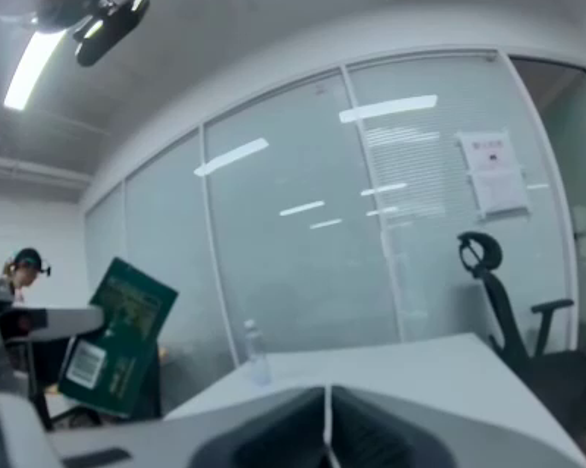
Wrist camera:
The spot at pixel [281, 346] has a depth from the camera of 125 cm.
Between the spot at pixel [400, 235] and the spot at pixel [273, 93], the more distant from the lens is the spot at pixel [273, 93].
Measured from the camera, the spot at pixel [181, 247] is 166 cm away.
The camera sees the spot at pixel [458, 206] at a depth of 97 cm.
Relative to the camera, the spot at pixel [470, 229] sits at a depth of 93 cm.
